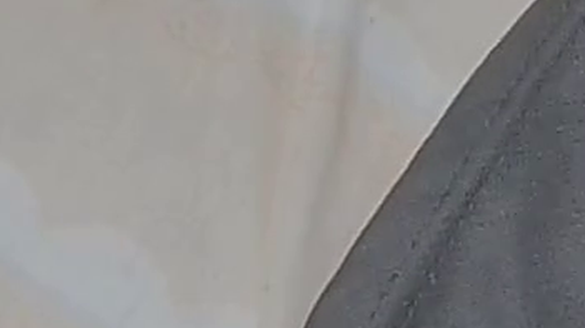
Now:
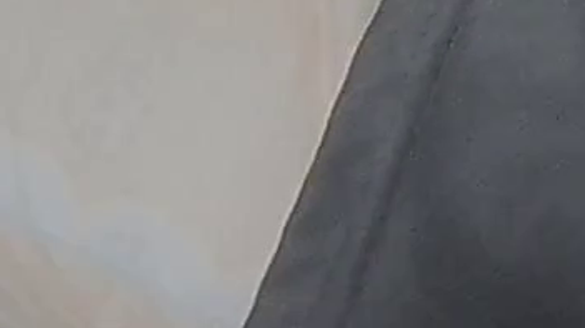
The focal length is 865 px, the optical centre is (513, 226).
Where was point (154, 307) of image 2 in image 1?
out of view
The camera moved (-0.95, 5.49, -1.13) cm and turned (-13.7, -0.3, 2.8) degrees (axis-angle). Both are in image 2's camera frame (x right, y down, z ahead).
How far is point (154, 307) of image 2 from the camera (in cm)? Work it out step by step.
Same point in image 1: out of view, so can't triangulate
Depth: about 15.5 cm
